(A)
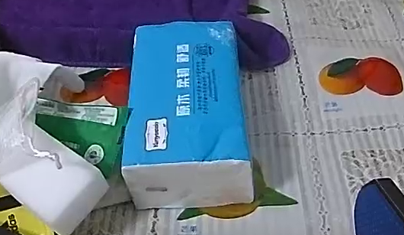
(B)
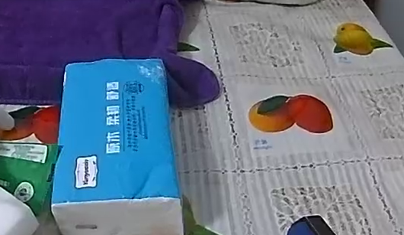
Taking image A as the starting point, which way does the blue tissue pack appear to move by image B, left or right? Left
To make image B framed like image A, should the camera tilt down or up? Down
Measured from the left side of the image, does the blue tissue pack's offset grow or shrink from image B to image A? Grow
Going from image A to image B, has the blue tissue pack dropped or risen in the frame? Dropped
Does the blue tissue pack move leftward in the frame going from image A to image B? Yes
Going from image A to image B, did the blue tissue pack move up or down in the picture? Down
